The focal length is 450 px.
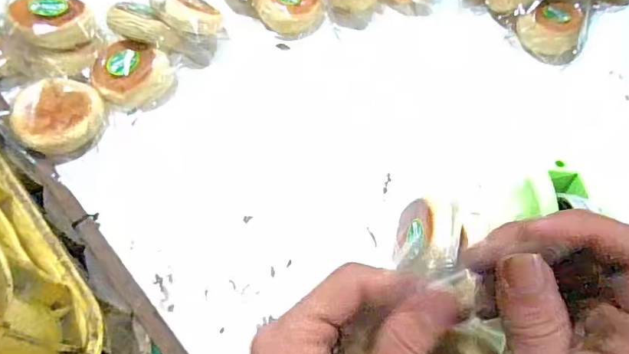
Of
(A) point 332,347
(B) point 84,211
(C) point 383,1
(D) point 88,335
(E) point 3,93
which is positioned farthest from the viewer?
(C) point 383,1

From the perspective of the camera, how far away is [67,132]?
52.2 centimetres

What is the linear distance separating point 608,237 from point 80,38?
56.8 cm

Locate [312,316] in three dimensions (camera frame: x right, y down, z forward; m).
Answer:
(0.000, 0.054, 0.183)

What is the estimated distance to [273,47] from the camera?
0.615 meters

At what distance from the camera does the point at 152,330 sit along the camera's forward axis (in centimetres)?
45.6

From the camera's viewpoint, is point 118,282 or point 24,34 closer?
point 118,282

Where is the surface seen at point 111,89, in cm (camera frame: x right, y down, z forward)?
(-23.8, -10.5, 54.6)

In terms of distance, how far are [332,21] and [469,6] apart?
209 mm

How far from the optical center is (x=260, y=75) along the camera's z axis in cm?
60.0

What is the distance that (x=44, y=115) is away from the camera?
0.516 m

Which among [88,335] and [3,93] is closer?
[88,335]

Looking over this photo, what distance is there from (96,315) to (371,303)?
23.2 cm

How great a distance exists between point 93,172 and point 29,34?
6.93 inches

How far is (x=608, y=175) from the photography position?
546 mm

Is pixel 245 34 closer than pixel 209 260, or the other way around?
pixel 209 260

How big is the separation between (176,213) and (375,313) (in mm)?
373

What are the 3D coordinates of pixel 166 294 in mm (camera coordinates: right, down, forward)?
(-145, 115, 467)

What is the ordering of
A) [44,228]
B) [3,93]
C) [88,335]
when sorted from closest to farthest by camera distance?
1. [88,335]
2. [44,228]
3. [3,93]

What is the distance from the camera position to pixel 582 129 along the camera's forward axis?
22.54 inches

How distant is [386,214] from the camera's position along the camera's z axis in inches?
19.99

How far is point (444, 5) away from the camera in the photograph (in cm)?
65.1

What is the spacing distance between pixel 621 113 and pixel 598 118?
0.034 metres
